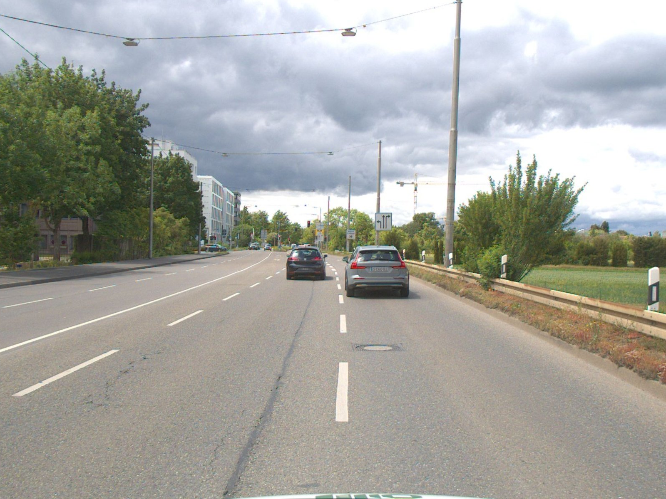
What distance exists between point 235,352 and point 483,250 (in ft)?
33.4

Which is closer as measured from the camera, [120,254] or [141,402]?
[141,402]

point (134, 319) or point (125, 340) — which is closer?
point (125, 340)

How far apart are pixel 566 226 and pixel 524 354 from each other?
28.9 ft

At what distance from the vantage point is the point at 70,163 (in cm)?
3959

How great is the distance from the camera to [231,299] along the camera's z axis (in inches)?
739

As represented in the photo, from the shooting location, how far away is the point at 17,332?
37.8 feet

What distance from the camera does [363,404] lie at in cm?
654

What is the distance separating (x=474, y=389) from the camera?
7192 mm

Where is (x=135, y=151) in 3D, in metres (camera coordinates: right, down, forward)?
(-17.50, -8.30, 59.40)

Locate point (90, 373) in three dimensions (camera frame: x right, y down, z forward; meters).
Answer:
(-2.82, 1.38, 7.84)

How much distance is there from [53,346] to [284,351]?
11.1 ft

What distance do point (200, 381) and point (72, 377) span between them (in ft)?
4.80

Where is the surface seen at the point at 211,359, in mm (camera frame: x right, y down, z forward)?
(-1630, 1399, 9011)

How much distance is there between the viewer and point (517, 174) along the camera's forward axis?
16.9 m

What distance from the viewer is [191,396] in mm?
6693

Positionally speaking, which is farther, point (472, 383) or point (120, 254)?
point (120, 254)

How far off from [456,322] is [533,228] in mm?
5056

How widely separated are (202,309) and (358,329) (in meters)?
4.98

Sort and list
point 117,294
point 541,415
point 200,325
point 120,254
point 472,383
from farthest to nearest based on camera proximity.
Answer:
1. point 120,254
2. point 117,294
3. point 200,325
4. point 472,383
5. point 541,415

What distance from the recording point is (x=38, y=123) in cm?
3160

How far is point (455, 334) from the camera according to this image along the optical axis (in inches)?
453

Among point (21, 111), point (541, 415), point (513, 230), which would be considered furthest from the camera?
point (21, 111)
